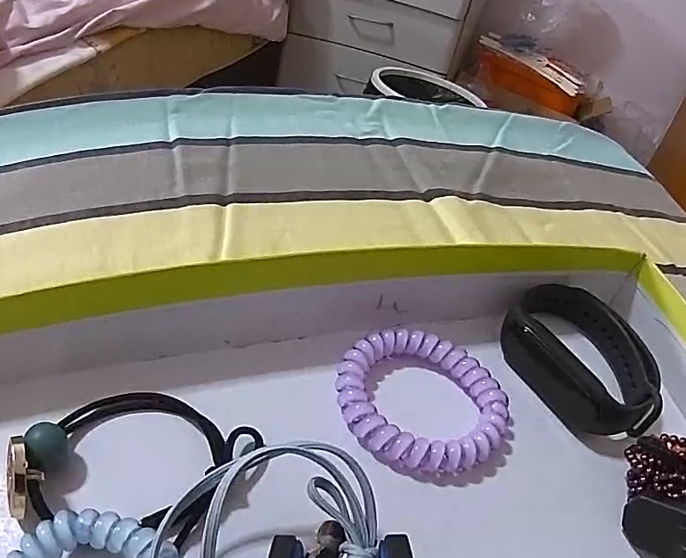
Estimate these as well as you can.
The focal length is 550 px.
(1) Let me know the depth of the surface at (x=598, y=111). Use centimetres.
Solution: 137
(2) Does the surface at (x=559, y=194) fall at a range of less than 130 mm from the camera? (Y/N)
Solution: N.
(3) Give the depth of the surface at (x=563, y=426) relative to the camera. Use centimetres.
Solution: 17
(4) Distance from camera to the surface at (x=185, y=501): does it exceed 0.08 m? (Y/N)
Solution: Y.
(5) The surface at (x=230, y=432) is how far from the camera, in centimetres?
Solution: 15
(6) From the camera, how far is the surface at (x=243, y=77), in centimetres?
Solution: 120
